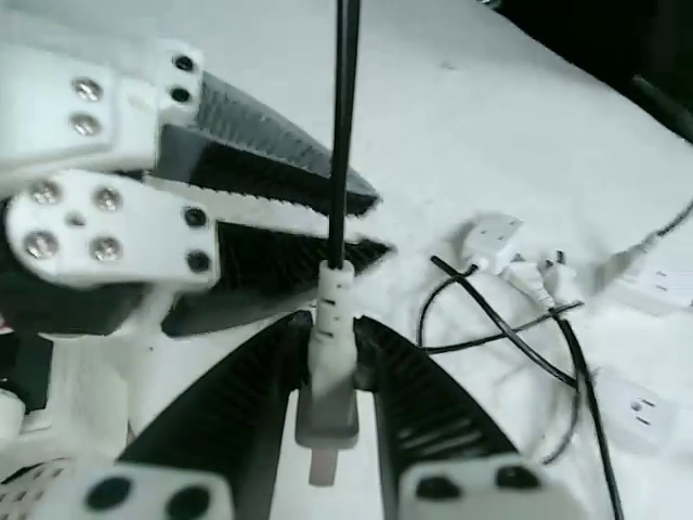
What's the range from the camera to the surface at (60, 159), in cm? 9.9
Give the depth of the surface at (577, 294) relative to the camera. Give it in cm. 33.8
hey which is further back, the surface at (492, 404) or the surface at (470, 489) surface at (492, 404)
How far are the surface at (552, 465) and the surface at (492, 404) from each other, in cm? 4.3
The surface at (201, 291): less than 20 cm from camera? Yes or no? yes
Tell me the distance between the camera and the surface at (657, 443). Give it in cm. 28.2
What's the distance from my viewpoint to the surface at (552, 465), in cm? 27.3
